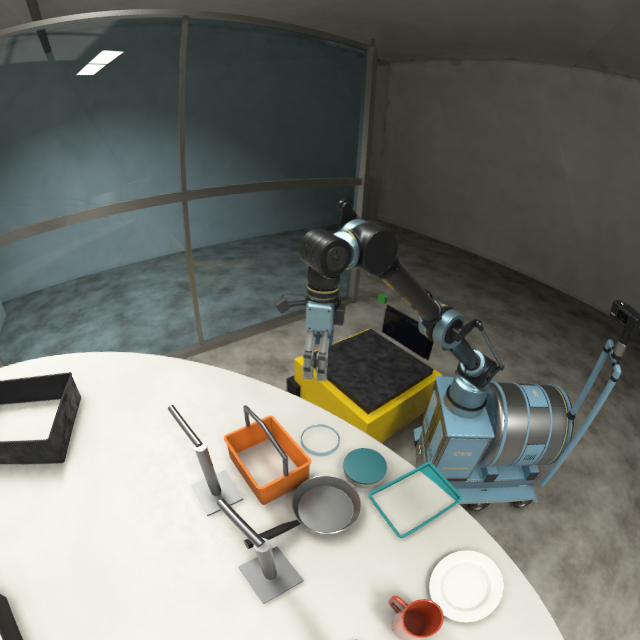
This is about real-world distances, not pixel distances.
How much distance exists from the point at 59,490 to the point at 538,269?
5.996 meters

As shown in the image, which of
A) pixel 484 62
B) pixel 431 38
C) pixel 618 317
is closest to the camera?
pixel 618 317

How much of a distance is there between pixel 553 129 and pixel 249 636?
600.2 centimetres

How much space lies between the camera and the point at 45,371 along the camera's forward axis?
1.008 metres

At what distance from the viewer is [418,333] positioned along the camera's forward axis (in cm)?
210.8

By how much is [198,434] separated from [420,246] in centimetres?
542.1

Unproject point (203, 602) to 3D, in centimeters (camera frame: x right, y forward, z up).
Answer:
(-23.6, 47.0, -57.1)

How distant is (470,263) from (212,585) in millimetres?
5459

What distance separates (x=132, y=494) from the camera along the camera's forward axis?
2.189 ft

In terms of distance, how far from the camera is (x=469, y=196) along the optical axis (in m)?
5.246

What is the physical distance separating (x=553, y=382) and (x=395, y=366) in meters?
1.685

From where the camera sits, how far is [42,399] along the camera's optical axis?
0.875 m

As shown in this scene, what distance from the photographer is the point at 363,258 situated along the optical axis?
0.609m

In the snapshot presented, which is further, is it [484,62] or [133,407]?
[484,62]

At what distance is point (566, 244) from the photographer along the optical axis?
4.073 meters

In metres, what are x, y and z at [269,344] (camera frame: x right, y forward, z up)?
(-0.433, 2.816, -0.210)

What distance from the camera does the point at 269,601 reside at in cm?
49.2

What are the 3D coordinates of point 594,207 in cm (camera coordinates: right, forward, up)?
(404.3, 351.0, 165.7)

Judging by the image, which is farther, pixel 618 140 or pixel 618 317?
pixel 618 140

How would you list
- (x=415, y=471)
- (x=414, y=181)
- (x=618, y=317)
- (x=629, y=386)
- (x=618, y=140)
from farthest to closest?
(x=414, y=181) → (x=618, y=140) → (x=629, y=386) → (x=618, y=317) → (x=415, y=471)

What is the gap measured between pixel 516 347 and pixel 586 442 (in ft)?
4.205

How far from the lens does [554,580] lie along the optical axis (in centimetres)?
102.7

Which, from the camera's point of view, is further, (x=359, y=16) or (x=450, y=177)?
(x=450, y=177)
